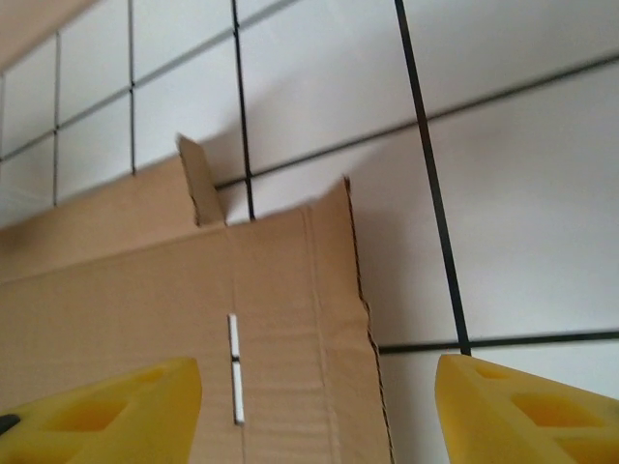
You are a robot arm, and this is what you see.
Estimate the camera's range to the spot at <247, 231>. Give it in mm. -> Approximately 215 mm
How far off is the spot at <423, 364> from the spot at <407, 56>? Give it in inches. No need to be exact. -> Approximately 6 in
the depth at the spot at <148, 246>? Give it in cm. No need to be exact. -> Approximately 25 cm
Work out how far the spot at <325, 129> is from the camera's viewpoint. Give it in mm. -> Approximately 199 mm
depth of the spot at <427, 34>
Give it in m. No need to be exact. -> Approximately 0.18 m
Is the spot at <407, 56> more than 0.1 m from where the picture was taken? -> Yes
